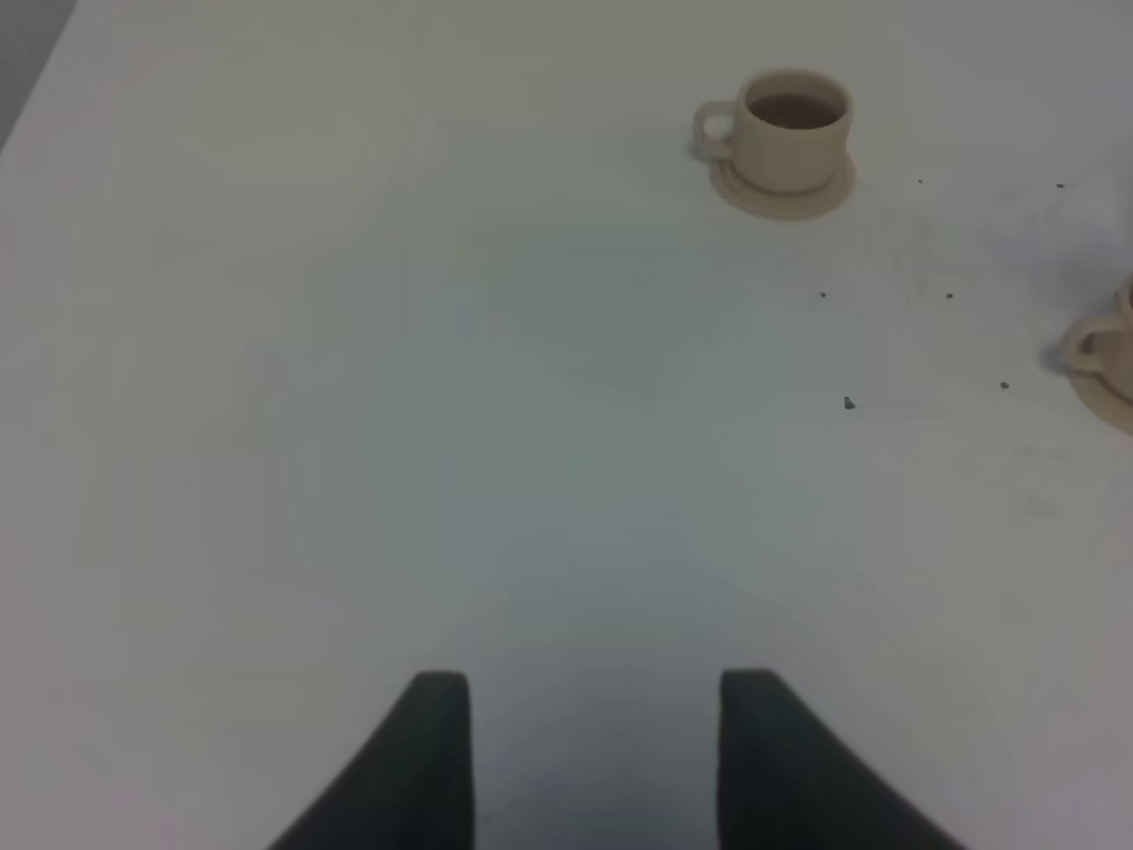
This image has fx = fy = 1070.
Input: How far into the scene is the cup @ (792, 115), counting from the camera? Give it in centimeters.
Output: 54.6 centimeters
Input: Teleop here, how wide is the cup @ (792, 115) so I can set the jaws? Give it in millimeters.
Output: 58 millimeters
